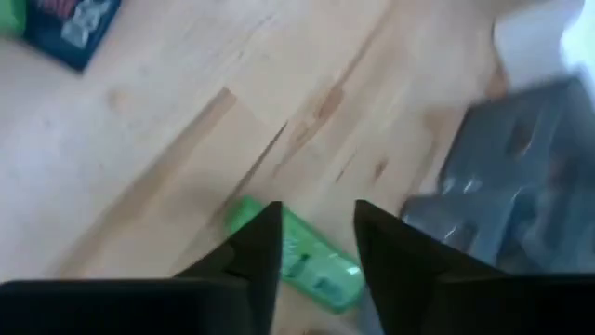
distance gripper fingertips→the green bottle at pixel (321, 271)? approx 3.1 in
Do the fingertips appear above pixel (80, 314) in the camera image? yes
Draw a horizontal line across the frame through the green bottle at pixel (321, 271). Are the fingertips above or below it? above
